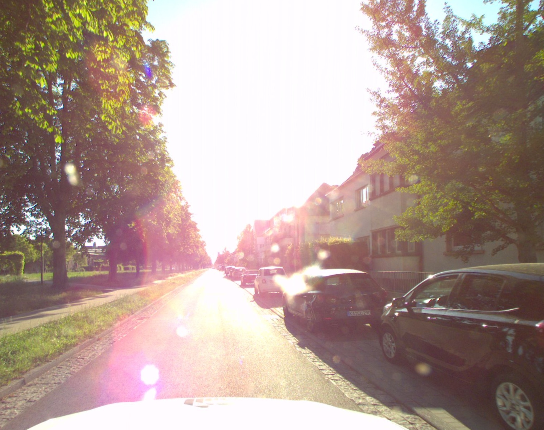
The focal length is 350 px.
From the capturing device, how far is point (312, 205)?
43.7 metres

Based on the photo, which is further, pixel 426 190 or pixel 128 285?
pixel 128 285

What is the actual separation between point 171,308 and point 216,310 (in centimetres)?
207

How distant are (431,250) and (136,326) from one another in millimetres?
13371

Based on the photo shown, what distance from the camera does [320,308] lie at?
774cm

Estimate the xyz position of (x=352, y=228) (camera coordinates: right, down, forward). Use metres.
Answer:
(5.23, 1.04, 24.86)

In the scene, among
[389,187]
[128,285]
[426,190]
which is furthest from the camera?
[128,285]

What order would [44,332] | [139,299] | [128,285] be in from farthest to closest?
[128,285] → [139,299] → [44,332]

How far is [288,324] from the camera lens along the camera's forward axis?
9.32 m

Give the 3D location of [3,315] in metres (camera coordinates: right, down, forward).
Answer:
(-8.27, 2.97, 9.10)

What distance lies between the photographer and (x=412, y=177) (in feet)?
34.0

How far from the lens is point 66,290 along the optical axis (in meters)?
16.5

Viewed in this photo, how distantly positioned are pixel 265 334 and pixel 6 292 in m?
15.6

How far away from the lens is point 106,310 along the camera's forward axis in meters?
10.7

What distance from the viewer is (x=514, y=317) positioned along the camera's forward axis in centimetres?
333

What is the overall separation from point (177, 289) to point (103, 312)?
13384 millimetres

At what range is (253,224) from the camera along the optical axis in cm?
8056

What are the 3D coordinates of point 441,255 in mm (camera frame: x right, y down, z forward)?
(6966, 1791, 16076)

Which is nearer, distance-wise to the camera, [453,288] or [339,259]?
[453,288]

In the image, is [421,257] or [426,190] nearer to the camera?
[426,190]

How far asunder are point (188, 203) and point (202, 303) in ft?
119

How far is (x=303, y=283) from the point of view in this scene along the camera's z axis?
925 cm

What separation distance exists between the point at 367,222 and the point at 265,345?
17.1 meters
